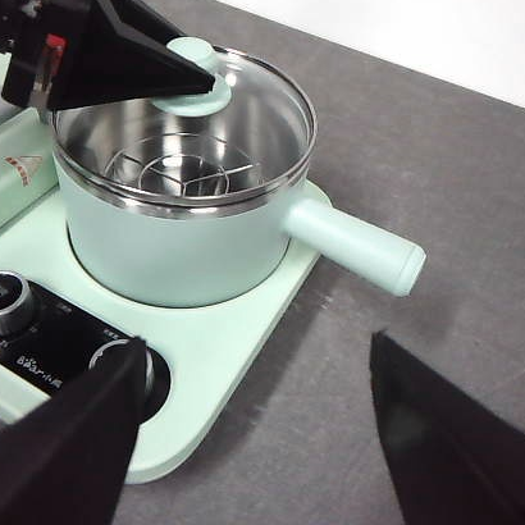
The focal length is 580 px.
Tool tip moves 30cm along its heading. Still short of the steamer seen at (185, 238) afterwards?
No
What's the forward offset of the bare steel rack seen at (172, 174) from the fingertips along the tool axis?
26.9cm
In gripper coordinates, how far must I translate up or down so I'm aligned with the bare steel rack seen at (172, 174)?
4.3cm down
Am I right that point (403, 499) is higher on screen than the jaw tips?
No
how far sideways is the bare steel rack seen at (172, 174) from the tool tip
5.8cm to the left
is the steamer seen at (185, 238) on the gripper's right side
No
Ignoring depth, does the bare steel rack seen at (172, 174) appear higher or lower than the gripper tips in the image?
Higher
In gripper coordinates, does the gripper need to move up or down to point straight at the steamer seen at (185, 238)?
Down
